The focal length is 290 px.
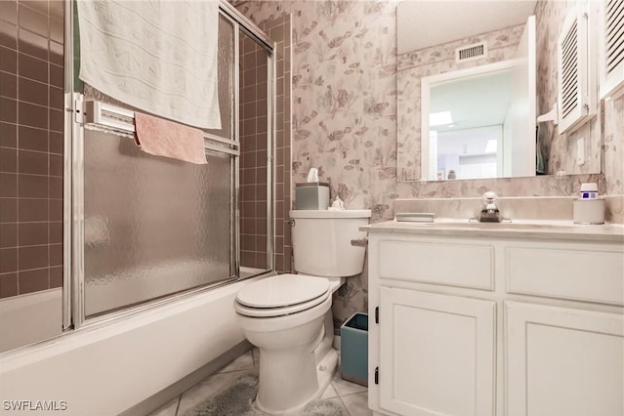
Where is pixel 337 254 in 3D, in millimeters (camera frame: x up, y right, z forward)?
(-247, 135, 1565)

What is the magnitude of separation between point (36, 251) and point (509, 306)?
211 centimetres

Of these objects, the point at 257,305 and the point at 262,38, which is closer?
the point at 257,305

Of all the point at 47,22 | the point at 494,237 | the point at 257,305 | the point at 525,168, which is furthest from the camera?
the point at 47,22

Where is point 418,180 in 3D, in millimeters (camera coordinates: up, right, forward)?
(145, 555, 1536)

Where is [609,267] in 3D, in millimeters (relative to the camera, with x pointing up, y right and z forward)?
(-150, 755, 748)

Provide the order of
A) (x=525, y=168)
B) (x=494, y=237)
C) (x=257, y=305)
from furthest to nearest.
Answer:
(x=525, y=168) → (x=257, y=305) → (x=494, y=237)

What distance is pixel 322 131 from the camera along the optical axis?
1.80 meters

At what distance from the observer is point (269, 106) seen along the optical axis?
199 cm

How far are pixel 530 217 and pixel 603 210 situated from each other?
0.24 m

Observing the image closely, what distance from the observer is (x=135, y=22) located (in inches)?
45.6

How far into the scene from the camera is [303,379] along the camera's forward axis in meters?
1.22

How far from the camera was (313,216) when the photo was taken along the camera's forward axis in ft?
5.23

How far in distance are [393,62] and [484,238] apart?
114 centimetres

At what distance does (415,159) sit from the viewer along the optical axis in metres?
1.54

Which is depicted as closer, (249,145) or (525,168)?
(525,168)

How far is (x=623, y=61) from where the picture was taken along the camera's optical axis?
89 cm

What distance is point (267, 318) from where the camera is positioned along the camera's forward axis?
1051 millimetres

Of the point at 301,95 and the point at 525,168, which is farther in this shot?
the point at 301,95

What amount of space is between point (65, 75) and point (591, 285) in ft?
5.52

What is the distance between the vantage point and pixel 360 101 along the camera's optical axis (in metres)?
1.68

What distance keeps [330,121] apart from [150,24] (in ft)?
3.23

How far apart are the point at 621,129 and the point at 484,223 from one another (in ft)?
1.71
